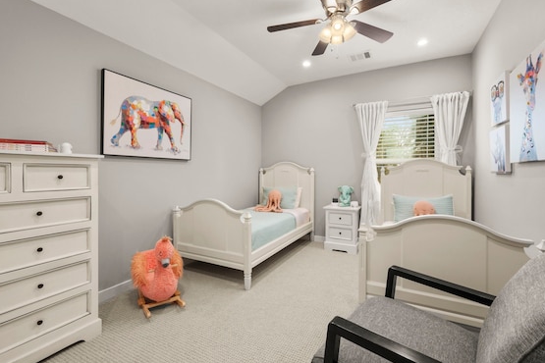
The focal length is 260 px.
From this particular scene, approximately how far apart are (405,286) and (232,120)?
322 cm

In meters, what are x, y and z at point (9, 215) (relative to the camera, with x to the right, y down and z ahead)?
(-1.52, 0.19, 1.52)

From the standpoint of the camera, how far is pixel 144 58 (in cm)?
273

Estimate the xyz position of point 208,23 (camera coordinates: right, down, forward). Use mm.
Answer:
(-672, -1673, 2701)

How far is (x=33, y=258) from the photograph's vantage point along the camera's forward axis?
1.62m

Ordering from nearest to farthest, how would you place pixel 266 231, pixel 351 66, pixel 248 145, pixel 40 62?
pixel 40 62 → pixel 266 231 → pixel 351 66 → pixel 248 145

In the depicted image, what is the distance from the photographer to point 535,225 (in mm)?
1694

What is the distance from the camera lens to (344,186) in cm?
403

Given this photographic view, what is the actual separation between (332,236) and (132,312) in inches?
107

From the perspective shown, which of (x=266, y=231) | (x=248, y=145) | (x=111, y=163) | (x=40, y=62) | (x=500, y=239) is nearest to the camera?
(x=500, y=239)

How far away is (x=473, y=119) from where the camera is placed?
3243 millimetres

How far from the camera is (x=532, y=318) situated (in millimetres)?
736

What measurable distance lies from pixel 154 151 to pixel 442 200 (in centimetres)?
328

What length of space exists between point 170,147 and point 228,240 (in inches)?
50.2

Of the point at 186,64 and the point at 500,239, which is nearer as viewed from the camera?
the point at 500,239

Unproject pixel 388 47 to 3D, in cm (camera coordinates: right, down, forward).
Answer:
(145, -168, 319)

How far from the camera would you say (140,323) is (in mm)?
2073

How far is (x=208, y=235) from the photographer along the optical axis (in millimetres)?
2857

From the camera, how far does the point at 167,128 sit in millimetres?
2956

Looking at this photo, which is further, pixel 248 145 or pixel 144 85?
pixel 248 145

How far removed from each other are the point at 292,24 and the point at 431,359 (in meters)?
2.36

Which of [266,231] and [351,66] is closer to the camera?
[266,231]

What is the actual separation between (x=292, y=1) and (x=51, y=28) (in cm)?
199
